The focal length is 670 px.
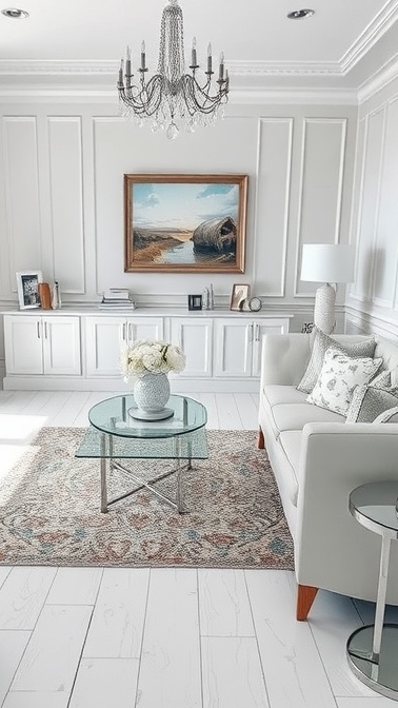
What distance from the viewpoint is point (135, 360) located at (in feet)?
11.5

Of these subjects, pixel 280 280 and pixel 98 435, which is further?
pixel 280 280

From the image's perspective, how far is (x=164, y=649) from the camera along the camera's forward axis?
226 cm

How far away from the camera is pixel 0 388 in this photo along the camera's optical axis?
616 cm

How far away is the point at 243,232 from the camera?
6.16 meters

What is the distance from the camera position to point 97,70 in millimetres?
5383

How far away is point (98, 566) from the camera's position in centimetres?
283

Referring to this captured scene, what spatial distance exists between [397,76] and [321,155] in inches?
48.3

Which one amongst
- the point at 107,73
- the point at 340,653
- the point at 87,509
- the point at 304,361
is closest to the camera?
the point at 340,653

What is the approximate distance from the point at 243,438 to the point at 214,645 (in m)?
2.40

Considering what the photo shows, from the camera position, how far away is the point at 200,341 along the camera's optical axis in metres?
5.94

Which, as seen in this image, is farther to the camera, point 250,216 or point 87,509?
point 250,216

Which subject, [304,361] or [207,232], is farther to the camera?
[207,232]

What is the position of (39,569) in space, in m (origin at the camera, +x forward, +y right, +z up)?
(2.80, -0.69, -0.94)

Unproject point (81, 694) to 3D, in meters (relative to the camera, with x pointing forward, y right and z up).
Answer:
(2.01, -0.37, -1.07)

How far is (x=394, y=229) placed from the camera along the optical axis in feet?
16.3

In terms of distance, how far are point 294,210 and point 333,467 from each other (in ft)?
13.9

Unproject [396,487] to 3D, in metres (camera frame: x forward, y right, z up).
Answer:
(2.30, 0.68, -0.46)

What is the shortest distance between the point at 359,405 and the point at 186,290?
141 inches

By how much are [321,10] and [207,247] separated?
2.35m

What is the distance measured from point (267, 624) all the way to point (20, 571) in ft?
3.56

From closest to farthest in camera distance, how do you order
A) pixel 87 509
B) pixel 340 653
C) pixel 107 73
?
pixel 340 653 < pixel 87 509 < pixel 107 73

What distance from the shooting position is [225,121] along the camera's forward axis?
6.08 meters
